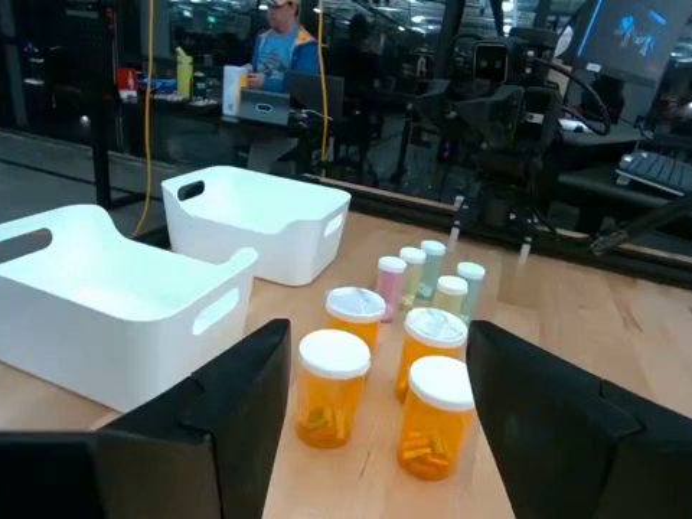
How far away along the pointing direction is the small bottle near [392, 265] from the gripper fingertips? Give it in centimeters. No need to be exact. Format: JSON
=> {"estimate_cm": 33}
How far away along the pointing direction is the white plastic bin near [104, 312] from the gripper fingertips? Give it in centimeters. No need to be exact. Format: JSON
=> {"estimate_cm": 16}
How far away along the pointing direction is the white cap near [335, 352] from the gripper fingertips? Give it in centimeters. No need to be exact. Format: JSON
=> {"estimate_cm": 17}
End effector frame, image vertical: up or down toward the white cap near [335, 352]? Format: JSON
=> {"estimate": "down"}
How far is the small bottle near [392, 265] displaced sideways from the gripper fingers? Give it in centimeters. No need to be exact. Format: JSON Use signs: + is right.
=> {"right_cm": 4}
